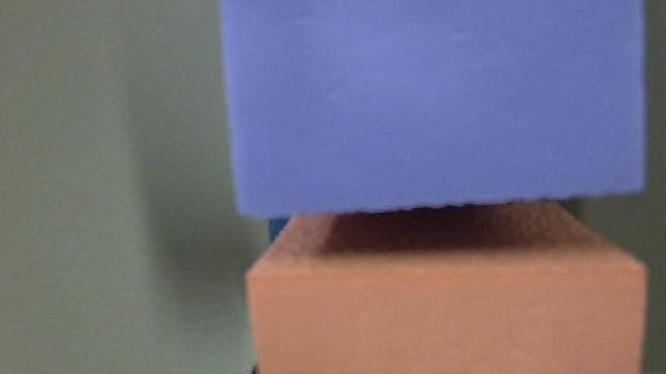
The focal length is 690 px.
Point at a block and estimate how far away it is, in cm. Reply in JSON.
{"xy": [449, 352], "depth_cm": 10.1}
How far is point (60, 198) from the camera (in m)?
0.17
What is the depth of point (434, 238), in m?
0.11
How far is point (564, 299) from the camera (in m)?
0.10
